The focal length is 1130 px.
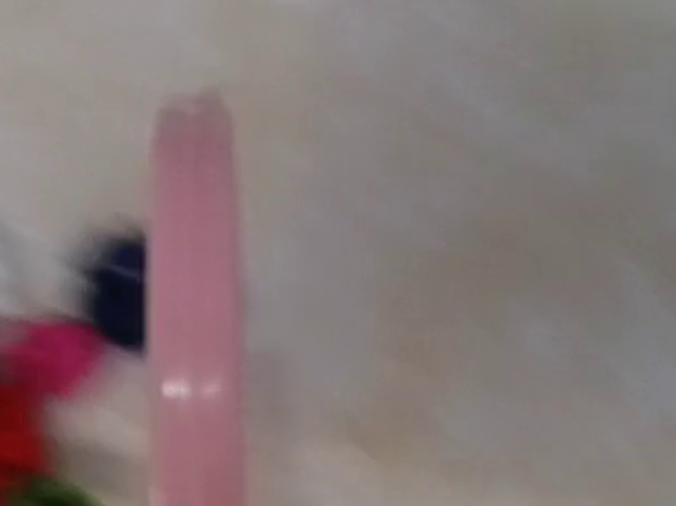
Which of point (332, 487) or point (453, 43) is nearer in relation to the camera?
point (332, 487)

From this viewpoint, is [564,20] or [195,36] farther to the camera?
[564,20]

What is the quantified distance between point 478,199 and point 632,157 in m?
0.058

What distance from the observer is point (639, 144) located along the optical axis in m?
0.379

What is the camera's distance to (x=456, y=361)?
0.350m

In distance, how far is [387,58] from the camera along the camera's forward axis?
1.198ft

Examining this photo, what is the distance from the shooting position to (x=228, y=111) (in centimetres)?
35.0

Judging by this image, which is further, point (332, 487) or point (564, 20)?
point (564, 20)

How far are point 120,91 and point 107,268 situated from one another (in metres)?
0.060

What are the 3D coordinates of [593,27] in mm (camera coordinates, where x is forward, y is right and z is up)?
(384, 88, 77)

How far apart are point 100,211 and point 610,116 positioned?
0.172m

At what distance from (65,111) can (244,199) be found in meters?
0.062

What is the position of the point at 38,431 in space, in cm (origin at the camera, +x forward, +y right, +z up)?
(31.1, -8.5, -5.1)

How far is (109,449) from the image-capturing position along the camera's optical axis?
322 mm

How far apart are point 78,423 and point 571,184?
0.575 feet

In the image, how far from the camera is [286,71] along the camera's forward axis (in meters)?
0.357

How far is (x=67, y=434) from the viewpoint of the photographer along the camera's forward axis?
0.320 metres

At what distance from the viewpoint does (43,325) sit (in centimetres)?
31.9

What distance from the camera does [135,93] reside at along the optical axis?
34.5 cm

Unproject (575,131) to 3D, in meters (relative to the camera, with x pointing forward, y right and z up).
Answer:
(0.374, 0.079, 0.040)

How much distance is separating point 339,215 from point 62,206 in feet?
0.279
